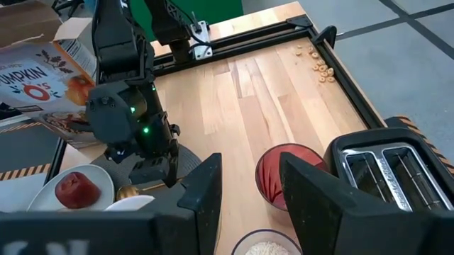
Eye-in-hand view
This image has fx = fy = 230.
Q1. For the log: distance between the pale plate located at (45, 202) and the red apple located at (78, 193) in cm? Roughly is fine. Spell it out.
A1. thirteen centimetres

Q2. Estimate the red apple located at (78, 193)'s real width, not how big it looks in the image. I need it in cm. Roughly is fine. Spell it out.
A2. seven centimetres

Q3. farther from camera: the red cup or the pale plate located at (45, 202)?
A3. the pale plate

